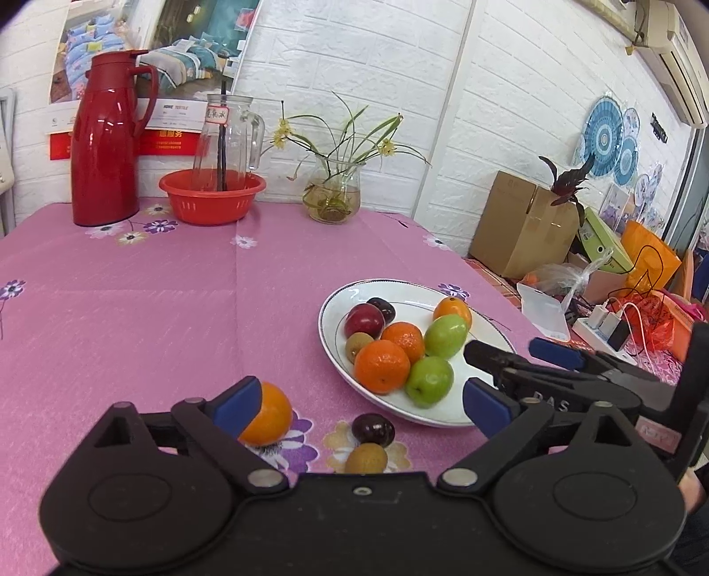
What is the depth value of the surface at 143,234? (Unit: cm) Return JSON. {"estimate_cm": 40.6}
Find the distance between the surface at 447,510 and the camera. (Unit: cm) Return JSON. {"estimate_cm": 5.1}
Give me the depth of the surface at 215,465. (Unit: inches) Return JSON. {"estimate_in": 2.5}
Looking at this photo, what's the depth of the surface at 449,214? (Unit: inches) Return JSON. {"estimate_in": 31.7}
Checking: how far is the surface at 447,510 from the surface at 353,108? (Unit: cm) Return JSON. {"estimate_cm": 68.1}
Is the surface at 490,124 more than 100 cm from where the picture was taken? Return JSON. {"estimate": false}
